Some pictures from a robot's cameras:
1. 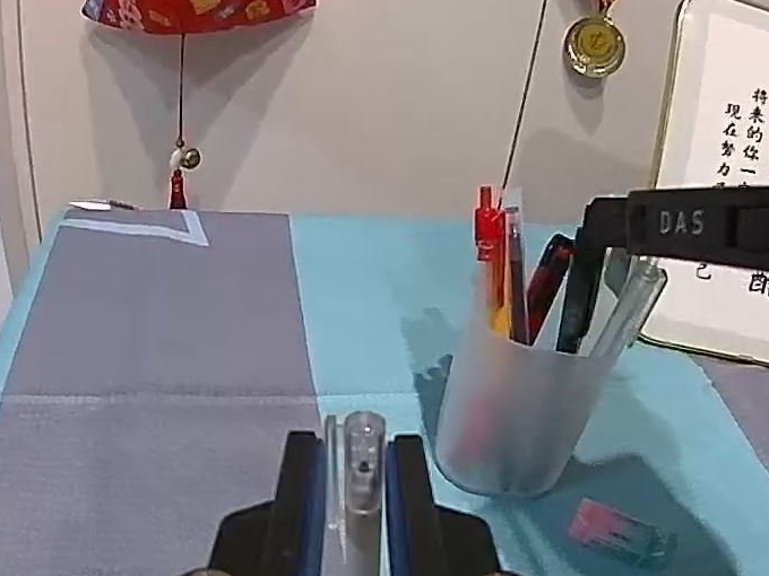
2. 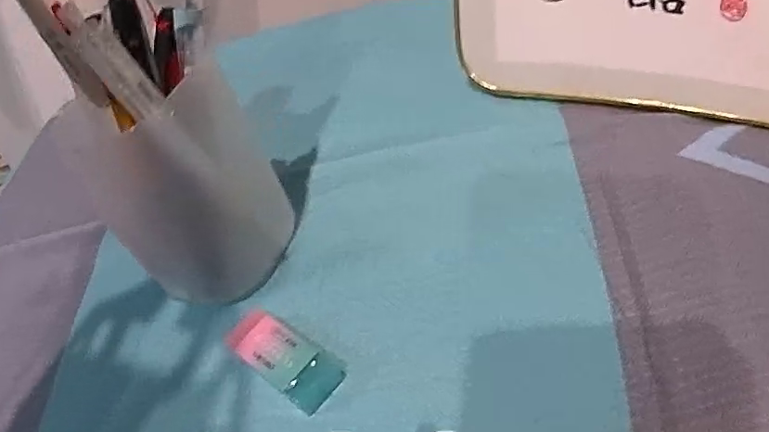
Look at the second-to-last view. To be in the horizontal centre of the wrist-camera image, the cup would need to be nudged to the left.
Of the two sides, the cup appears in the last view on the left.
